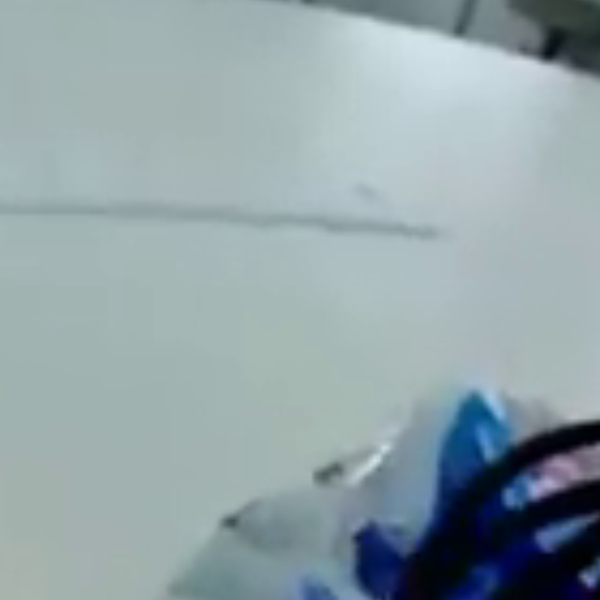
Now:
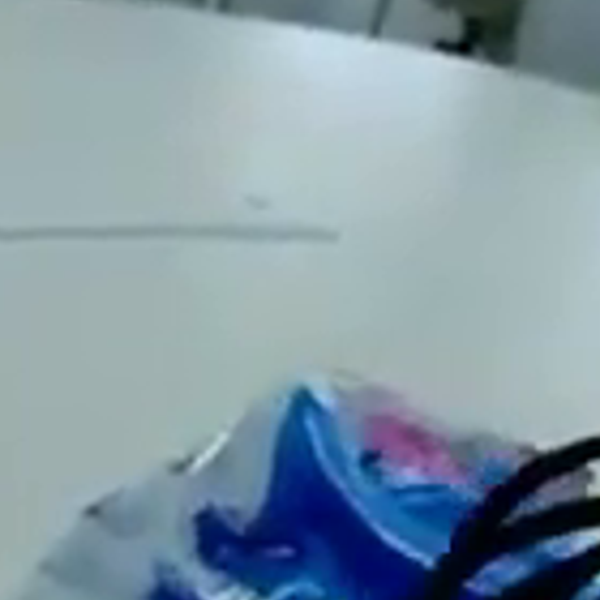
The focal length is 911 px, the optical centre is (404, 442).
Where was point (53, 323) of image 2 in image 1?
[167, 311]
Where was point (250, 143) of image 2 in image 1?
[359, 137]
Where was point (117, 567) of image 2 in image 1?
[261, 587]
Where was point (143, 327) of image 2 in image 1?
[264, 321]
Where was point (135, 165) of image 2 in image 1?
[243, 151]
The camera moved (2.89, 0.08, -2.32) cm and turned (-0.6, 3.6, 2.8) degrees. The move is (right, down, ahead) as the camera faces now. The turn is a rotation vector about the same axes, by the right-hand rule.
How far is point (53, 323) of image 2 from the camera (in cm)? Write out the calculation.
Match in image 1: (167, 311)
Lens distortion: too large to triangulate
Depth by eye ≈ 32.4 cm
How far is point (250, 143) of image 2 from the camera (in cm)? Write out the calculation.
Match in image 1: (359, 137)
Lens distortion: too large to triangulate
Depth by eye ≈ 56.8 cm
